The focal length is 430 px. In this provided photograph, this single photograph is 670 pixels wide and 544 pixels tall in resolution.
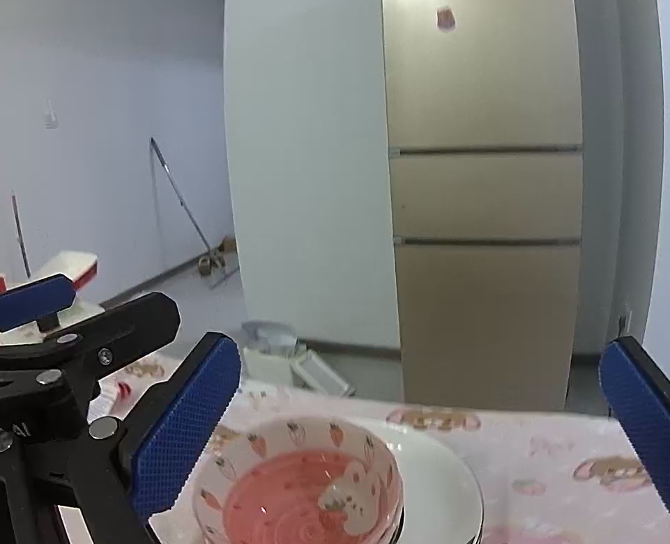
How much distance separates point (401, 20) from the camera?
0.976 metres

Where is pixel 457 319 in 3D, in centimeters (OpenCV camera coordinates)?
(34.6, 14.0, 119.0)

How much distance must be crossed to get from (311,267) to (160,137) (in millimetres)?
1862

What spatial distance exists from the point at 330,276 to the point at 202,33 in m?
2.540

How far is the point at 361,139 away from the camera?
65.29 inches

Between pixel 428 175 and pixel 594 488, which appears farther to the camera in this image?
pixel 428 175

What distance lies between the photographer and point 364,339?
197.1 cm

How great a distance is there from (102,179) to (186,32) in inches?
54.18

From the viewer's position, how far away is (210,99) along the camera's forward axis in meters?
3.325

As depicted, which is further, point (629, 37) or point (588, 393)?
point (588, 393)

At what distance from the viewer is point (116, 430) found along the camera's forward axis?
0.078 m

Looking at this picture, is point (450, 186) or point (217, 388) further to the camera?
point (450, 186)

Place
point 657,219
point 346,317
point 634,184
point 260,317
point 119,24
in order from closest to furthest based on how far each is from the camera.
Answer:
point 657,219 → point 634,184 → point 346,317 → point 260,317 → point 119,24

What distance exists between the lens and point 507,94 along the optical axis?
93.9 cm

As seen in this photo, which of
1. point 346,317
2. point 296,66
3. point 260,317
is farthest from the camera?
point 260,317

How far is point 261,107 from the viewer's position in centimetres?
177.6

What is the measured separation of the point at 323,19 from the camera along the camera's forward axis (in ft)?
5.052

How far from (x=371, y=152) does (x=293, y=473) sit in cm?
152.3

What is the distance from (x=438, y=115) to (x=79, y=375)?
1073 mm

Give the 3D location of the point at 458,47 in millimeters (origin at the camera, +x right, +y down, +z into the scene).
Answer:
(299, -568, 944)

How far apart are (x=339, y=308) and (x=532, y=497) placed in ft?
5.463

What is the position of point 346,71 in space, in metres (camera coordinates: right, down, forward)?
(0.027, -0.794, 1.581)

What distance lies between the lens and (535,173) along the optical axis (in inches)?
38.53
